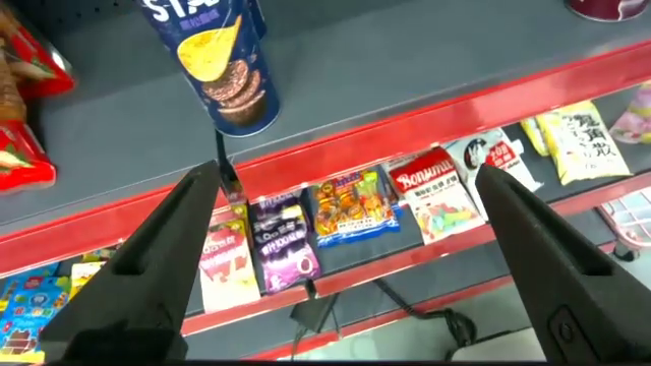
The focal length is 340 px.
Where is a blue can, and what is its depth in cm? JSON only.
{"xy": [204, 26], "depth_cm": 20.9}
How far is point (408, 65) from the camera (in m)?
0.308
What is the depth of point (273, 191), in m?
0.295
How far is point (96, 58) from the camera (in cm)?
39.1
